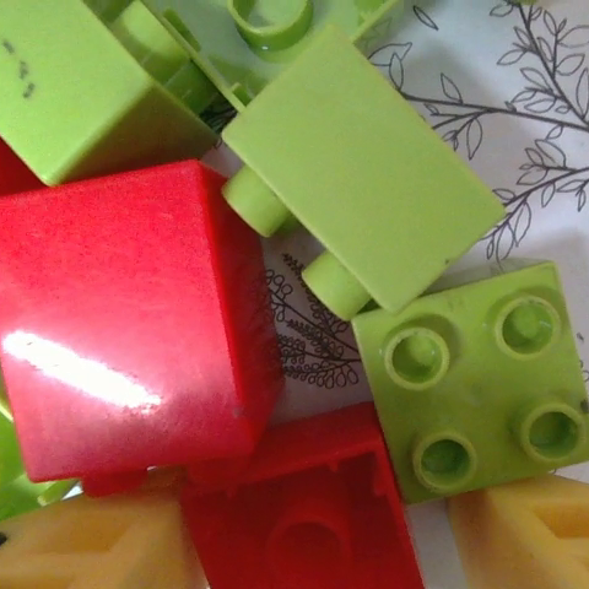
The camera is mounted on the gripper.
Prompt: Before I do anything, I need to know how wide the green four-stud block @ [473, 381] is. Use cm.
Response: I'd say 3.1 cm.

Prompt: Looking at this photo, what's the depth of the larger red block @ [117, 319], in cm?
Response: About 6.1 cm.

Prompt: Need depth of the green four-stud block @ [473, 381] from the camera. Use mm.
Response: Its depth is about 71 mm.

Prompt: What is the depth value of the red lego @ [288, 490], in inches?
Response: 2.9 in, roughly.

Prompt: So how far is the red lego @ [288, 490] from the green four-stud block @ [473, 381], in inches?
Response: Roughly 1.3 in.

